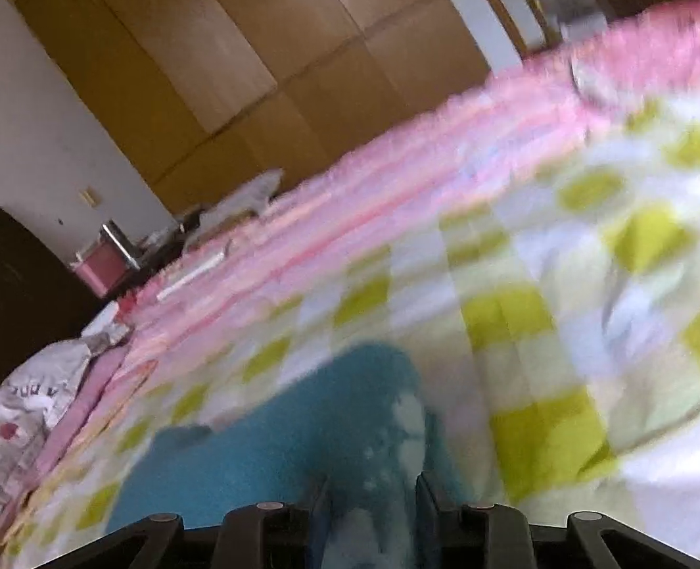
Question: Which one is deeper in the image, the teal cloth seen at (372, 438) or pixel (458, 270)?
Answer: Pixel (458, 270).

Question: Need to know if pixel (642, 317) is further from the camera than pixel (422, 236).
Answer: No.

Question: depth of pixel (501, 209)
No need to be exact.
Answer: 44 cm.

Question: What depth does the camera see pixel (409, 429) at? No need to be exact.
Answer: 18 cm.

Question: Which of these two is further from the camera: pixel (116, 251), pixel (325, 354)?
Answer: Pixel (116, 251).

